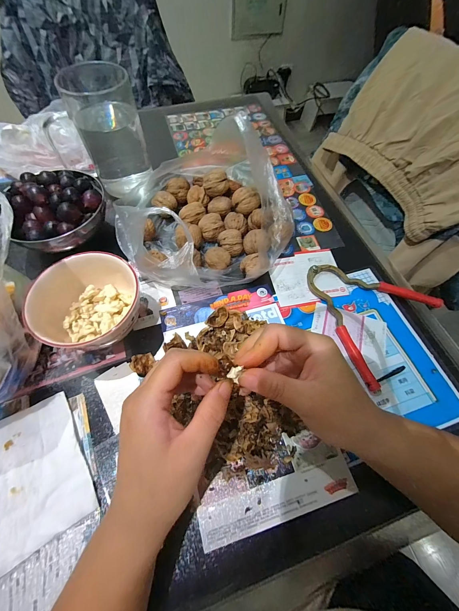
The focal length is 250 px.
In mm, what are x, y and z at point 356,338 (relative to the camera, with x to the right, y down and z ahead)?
(163, 42, 322)

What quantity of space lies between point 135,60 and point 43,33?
0.254 m

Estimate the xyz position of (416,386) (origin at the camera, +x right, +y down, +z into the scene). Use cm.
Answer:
(21.9, 9.5, 29.3)

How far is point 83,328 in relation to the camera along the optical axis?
0.287 m

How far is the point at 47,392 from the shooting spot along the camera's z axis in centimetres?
27.7

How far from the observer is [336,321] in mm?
328

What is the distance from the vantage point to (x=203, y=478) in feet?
0.807

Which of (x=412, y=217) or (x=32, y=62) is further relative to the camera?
(x=32, y=62)

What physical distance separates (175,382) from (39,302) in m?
0.210

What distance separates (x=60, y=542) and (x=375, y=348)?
37.8 centimetres

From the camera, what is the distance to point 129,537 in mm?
141

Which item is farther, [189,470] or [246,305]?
[246,305]

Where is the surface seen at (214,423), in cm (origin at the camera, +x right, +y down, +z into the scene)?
(-0.9, 7.3, 15.3)

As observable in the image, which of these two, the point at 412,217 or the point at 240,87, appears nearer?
the point at 412,217

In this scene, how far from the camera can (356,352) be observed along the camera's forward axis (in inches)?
11.82

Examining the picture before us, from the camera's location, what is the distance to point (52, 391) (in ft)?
0.910

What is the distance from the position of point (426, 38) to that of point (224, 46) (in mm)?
1510

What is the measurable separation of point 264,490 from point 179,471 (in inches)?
5.71

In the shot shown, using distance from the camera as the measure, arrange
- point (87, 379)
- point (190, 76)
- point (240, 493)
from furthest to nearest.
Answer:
point (190, 76)
point (87, 379)
point (240, 493)

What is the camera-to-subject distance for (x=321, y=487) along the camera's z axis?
0.803ft

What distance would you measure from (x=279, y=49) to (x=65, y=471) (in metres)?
2.338

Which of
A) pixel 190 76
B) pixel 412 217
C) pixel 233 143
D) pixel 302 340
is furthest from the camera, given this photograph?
pixel 190 76

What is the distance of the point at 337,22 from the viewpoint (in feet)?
4.960
